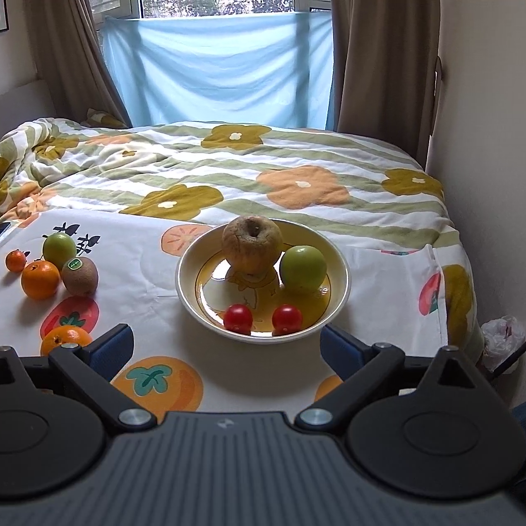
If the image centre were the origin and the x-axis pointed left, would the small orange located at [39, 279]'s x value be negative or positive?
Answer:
positive
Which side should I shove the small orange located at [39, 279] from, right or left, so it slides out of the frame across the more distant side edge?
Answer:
left
